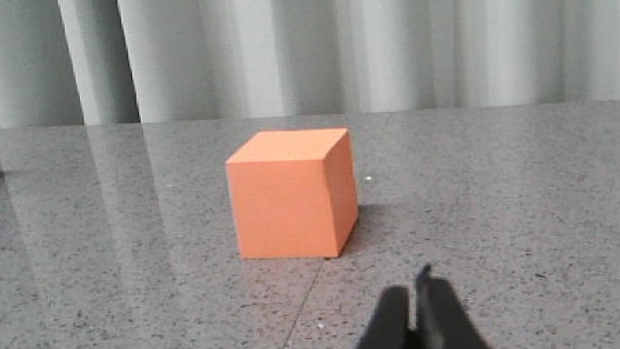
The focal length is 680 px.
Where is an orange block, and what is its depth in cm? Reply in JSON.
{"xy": [292, 193], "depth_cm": 39.1}
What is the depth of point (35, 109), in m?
0.752
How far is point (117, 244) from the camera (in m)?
0.441
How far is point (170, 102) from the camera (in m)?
0.735
